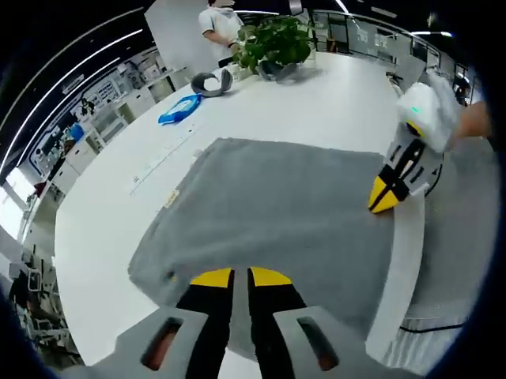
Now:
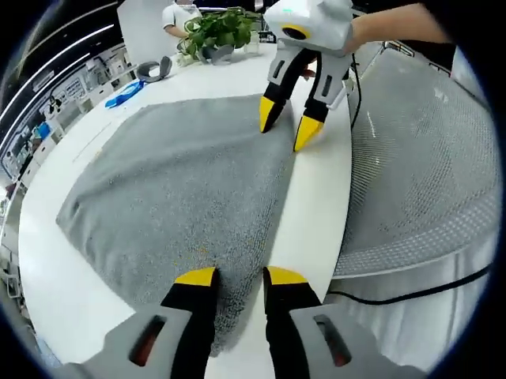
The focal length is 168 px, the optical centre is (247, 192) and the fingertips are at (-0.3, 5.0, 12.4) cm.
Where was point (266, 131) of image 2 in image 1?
[372, 208]
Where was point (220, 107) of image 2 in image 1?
[325, 163]
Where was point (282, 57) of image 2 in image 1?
[400, 142]
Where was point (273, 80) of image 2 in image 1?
[390, 163]
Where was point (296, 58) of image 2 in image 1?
[409, 147]
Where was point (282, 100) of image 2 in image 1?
[392, 183]
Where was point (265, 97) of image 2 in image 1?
[379, 178]
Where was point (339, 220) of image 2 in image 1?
[411, 281]
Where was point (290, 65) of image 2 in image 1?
[404, 153]
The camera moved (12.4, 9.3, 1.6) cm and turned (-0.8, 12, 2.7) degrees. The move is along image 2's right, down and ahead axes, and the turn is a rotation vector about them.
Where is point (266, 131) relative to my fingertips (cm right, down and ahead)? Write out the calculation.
Same point in image 1: (372, 208)
Lens distortion: large, but it mostly cancels out here
Without the rotation = (372, 208) rotated by (0.8, -12, -2.7) degrees = (324, 199)
Disparity in y = 199 - 131 = 68 px
Pixels from centre = 199 - 192 = 7 px
Depth = (focal length * move down - pixels from centre * move ahead) / disparity = (168 * 9.3 - 7 * 1.6) / 68 = (1562.4 - 11.2) / 68 = 1551.2 / 68 = 22.8 cm
Right of the camera ≈ 2.8 cm
Down from the camera ≈ -8.7 cm
From the fingertips = (right, down, depth) - fingertips = (2.8, -8.7, 22.8) - (-0.3, 5.0, 12.4) = (3.1, -13.7, 10.4) cm
Between the fingers? no
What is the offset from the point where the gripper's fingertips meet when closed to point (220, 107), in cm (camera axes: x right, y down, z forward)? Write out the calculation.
Same point in image 1: (325, 163)
Lens distortion: too large to triangulate
Depth by eye ≈ 27.1 cm
Right of the camera ≈ -4.7 cm
Down from the camera ≈ -15.2 cm
From the fingertips = (right, down, depth) - fingertips = (-4.7, -15.2, 27.1) - (-0.3, 5.0, 12.4) = (-4.4, -20.2, 14.7) cm
Between the fingers? no
